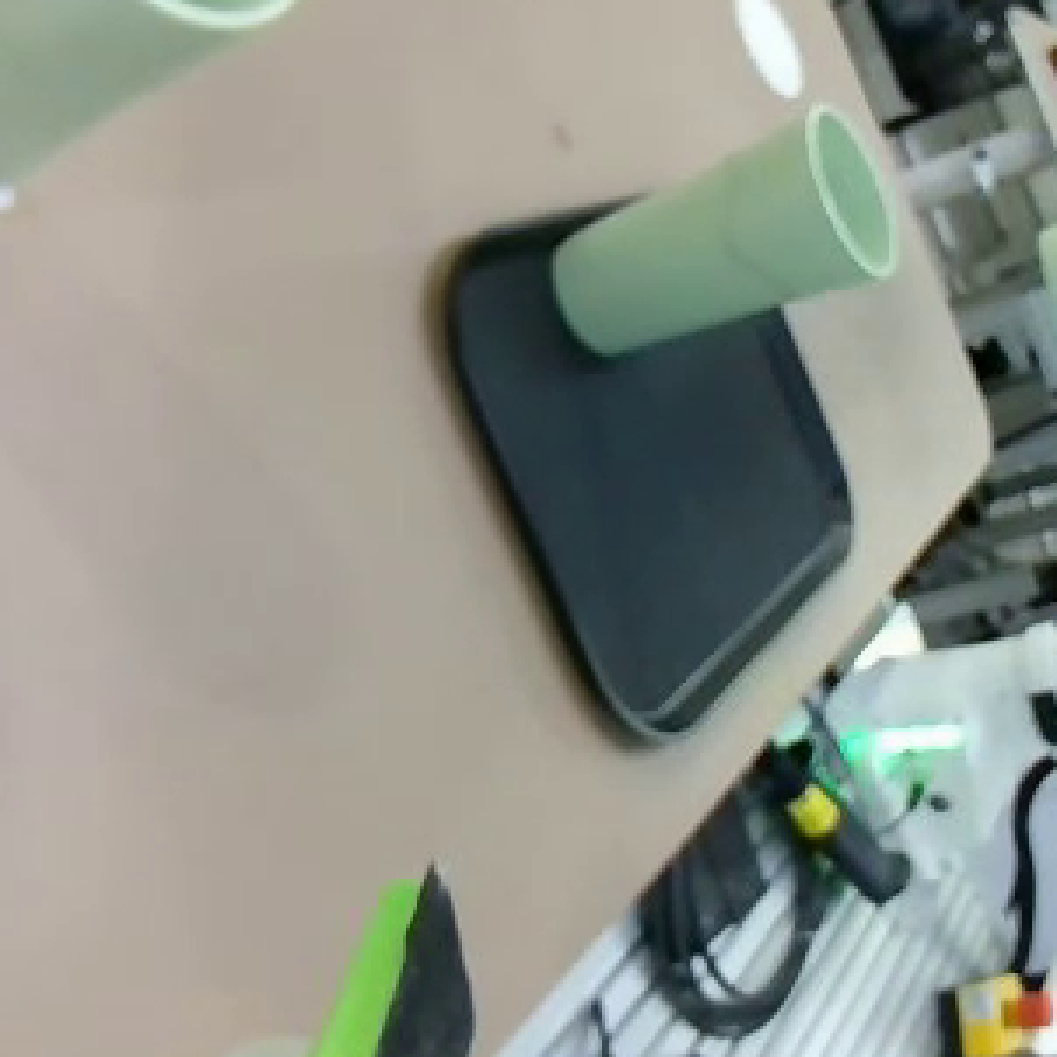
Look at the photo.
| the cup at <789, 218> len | 17.7cm |
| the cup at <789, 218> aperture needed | 7.0cm |
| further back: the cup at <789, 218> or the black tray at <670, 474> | the black tray |
